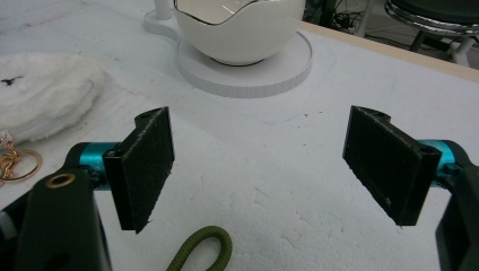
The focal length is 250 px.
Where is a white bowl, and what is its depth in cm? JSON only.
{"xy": [238, 31], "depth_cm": 21.7}
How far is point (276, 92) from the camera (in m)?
0.260
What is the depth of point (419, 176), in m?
0.074
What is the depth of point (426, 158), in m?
0.072
